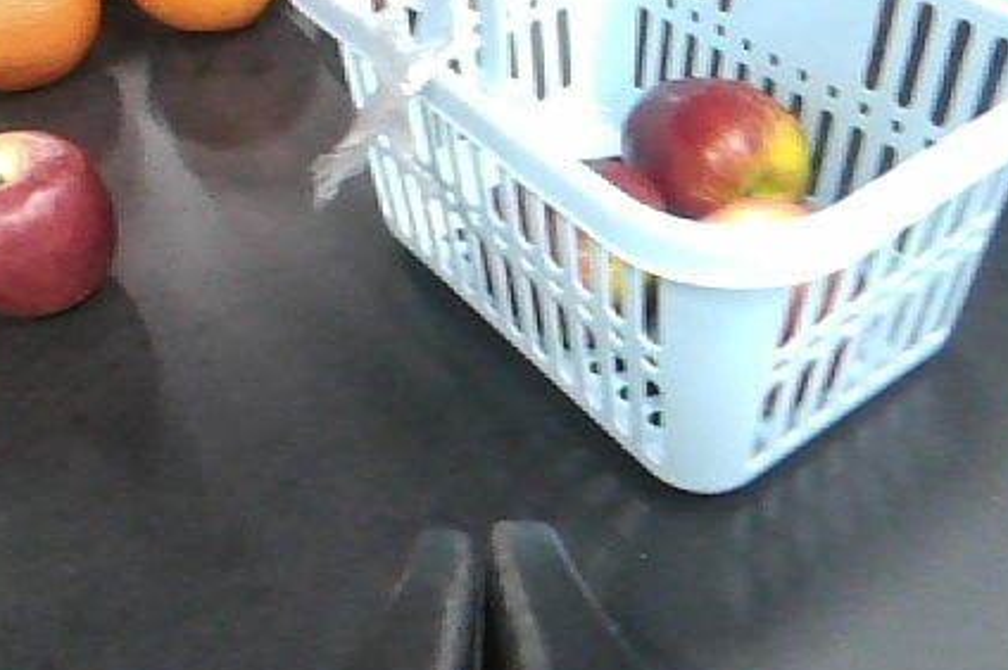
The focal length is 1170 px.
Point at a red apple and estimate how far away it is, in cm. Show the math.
Location: (714, 138)
Endpoints: (626, 159), (799, 126)
Apparent size = √((799 - 626)² + (159 - 126)²) = 176 px
Actual size ≈ 7.3 cm
Depth = focal length × actual size / apparent size = 1170 × 7.3 / 176 = 48.5 cm
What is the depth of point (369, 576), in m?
0.43
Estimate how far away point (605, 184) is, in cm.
34.3
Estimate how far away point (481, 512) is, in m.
0.45
